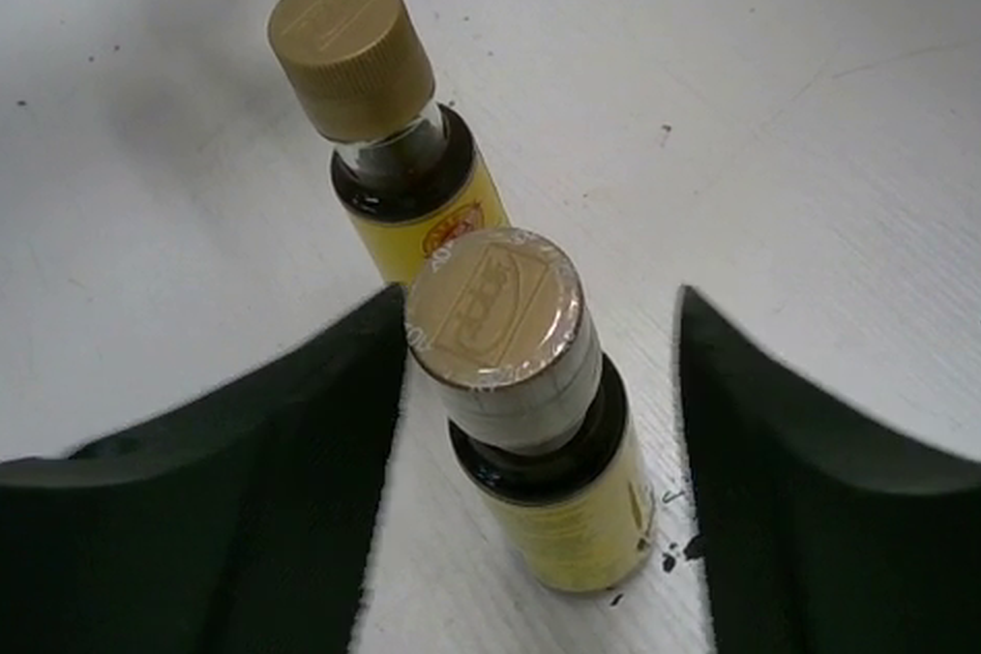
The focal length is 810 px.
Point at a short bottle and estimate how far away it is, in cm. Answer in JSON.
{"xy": [501, 332], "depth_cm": 12.2}
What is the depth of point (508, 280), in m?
0.126
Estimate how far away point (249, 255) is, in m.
0.317
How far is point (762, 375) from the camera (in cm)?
10.1
